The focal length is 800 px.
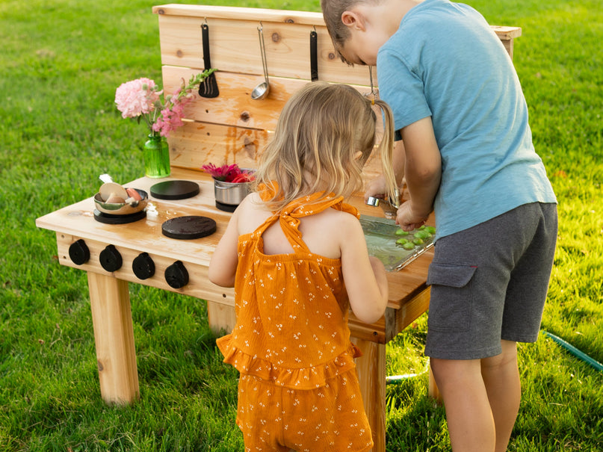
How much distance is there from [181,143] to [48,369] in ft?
3.66

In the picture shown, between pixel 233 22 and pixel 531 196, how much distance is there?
4.91 ft

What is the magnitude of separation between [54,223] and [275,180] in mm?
1136

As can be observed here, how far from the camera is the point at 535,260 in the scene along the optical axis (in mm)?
2243

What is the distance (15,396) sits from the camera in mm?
3127

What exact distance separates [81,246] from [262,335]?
98cm

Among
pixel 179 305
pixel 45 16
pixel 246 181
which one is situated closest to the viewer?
pixel 246 181

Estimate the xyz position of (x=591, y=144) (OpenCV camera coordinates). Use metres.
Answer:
(1.90, -0.53, 5.40)

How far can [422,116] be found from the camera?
6.78 feet

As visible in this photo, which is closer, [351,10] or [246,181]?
[351,10]

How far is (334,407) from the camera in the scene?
2077 millimetres

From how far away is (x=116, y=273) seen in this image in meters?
2.74

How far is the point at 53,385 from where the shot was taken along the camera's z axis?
3.15 meters

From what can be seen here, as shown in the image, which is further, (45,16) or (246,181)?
(45,16)

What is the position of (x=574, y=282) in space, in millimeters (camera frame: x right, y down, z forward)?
(1294, 268, 3854)

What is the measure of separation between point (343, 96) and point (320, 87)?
2.5 inches

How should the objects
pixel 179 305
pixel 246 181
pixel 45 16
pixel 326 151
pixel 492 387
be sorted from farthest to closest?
1. pixel 45 16
2. pixel 179 305
3. pixel 246 181
4. pixel 492 387
5. pixel 326 151

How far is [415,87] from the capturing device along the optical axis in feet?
6.77

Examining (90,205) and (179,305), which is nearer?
(90,205)

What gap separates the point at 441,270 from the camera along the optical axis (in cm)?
213

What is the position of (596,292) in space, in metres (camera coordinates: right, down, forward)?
(1.37, 0.31, 3.78)

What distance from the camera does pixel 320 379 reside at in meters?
2.03

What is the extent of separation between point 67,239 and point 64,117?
3.88 metres
